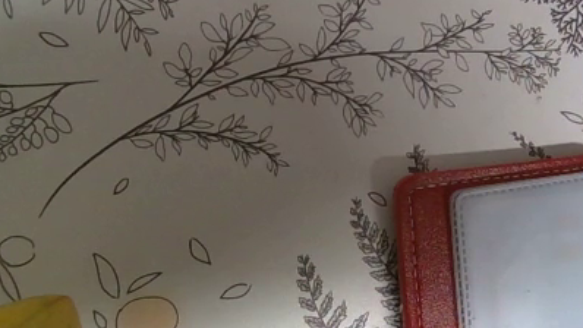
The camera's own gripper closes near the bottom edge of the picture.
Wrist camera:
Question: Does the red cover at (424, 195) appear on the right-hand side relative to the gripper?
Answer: Yes

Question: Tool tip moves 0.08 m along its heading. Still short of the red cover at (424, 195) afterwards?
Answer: No

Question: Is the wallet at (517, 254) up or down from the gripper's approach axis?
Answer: Down

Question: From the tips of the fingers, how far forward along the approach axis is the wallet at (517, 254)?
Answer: Around 0.044 m

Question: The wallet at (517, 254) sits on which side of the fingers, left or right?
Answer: Right

